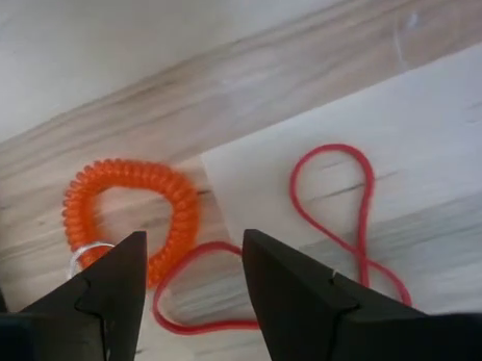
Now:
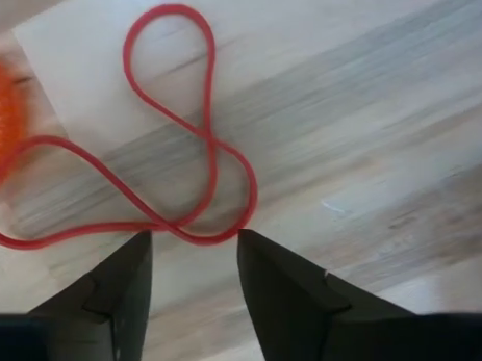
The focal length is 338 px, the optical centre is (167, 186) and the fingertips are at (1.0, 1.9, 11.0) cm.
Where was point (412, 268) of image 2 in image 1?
out of view
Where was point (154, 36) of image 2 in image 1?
[317, 167]
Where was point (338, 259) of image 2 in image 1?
out of view
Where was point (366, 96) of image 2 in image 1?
out of view
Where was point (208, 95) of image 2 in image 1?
[364, 218]
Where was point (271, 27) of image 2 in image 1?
[428, 165]
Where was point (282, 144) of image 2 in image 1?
[434, 269]
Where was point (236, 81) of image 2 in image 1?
[391, 209]
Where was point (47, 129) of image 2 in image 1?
[215, 232]
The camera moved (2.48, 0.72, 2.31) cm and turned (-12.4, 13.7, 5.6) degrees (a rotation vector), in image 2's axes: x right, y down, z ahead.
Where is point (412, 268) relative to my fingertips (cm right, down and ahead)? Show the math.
Same point in image 1: out of view, so can't triangulate
Depth: about 12.0 cm
Right of the camera = (x - centre x) * depth / focal length = (412 - 167) * 12.0 / 338 = 8.7 cm
Down from the camera = (y - centre y) * depth / focal length = (268 - 186) * 12.0 / 338 = 2.9 cm
From the fingertips = (right, down, depth) - fingertips = (8.7, 2.9, 12.0) - (1.0, 1.9, 11.0) = (7.7, 1.0, 1.0) cm
Between the fingers? no
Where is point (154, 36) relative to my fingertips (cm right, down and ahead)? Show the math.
Same point in image 1: (317, 167)
Lens distortion: small
Without the rotation = (317, 167) rotated by (12.4, -13.7, -5.6) degrees = (226, 85)
Shift in x = 226 - 154 = 72 px
Pixels from centre = 226 - 167 = 59 px
Depth = (focal length * move right - pixels from centre * move ahead) / shift = (338 * 2.48 - 59 * 2.31) / 72 = (838.24 - 136.29) / 72 = 701.95 / 72 = 9.7 cm
Right of the camera = (x - centre x) * depth / focal length = (154 - 167) * 9.7 / 338 = -0.4 cm
Down from the camera = (y - centre y) * depth / focal length = (36 - 186) * 9.7 / 338 = -4.3 cm
From the fingertips = (right, down, depth) - fingertips = (-0.4, -4.3, 9.7) - (1.0, 1.9, 11.0) = (-1.4, -6.2, -1.3) cm
Between the fingers? no
